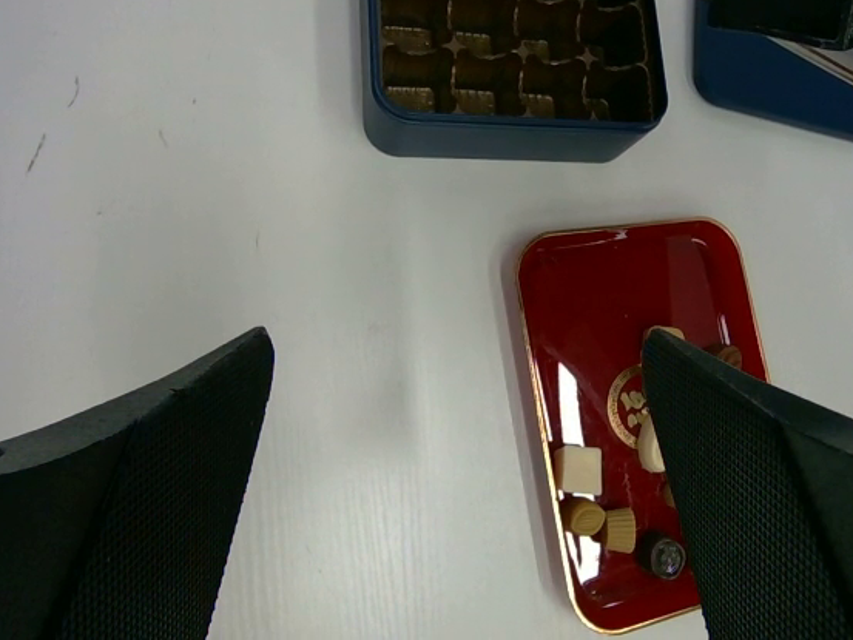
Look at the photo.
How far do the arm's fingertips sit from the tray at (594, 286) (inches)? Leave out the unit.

10.4

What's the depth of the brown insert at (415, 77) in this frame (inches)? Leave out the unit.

14.8

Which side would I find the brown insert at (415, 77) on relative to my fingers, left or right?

left

